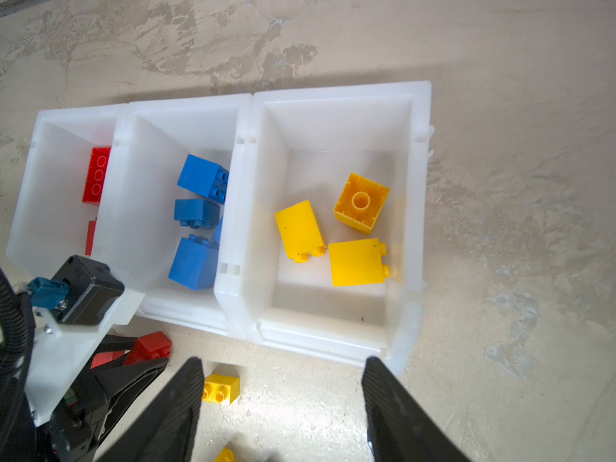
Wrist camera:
Relative to the jaws, the side-to-side position of the small blue brick at (204, 177) is 2.9 inches left.
Relative to my fingers, the yellow brick at (358, 266) is on my right.
Depth-wise, along the approach, the small blue brick at (204, 177) lies in front of the fingers by 7.3 inches.
The yellow lego at (360, 203) is positioned to the gripper's right.
Measured in the wrist cam image, the yellow lego at (360, 203)'s vertical distance from the end effector's aim line is 0.4 inches up.
For the fingers to point right at the small blue brick at (204, 177), the wrist-cam view says move up.
